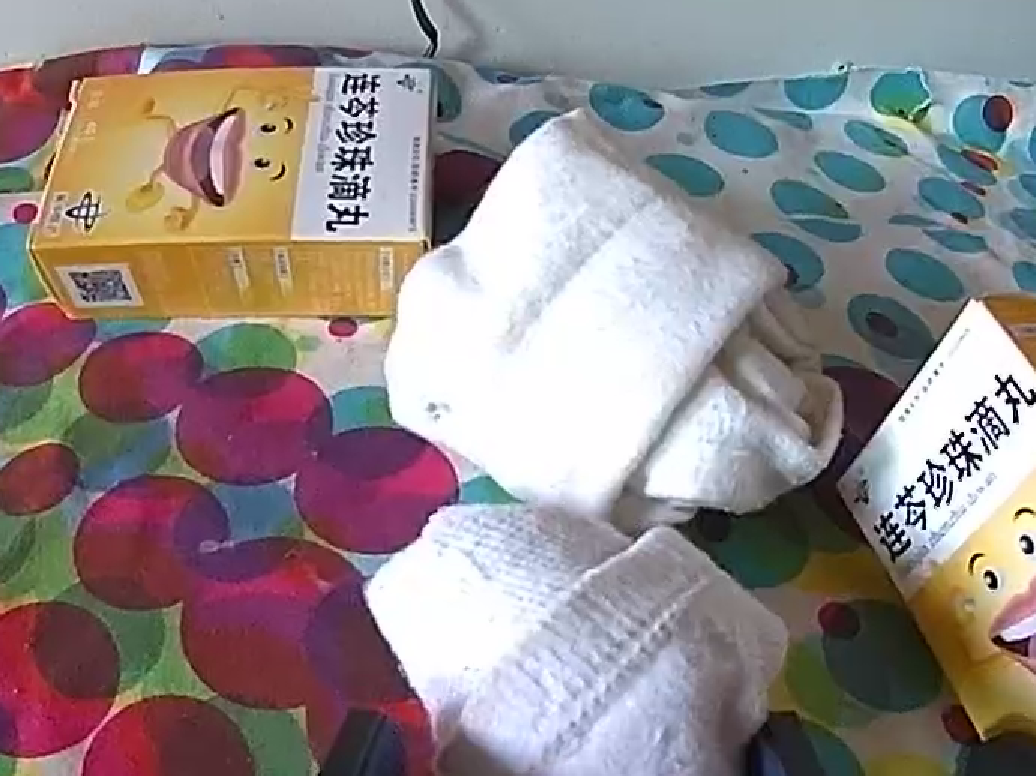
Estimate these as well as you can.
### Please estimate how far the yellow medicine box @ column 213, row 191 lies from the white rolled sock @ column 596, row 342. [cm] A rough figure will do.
~9 centimeters

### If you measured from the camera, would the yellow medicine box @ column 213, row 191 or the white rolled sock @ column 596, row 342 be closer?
the white rolled sock

